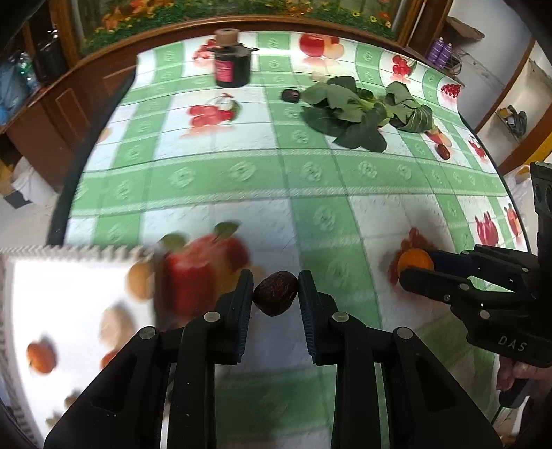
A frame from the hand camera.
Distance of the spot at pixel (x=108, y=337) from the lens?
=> Approximately 4.0 in.
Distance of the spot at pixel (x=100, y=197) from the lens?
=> Approximately 6.7 in.
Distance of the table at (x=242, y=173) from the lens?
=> Approximately 7.8 in.
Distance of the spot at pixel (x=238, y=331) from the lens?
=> Approximately 2.9 in.
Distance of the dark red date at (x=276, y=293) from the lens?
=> Approximately 4.5 in.
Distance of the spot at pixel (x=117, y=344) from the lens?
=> Approximately 4.0 in.
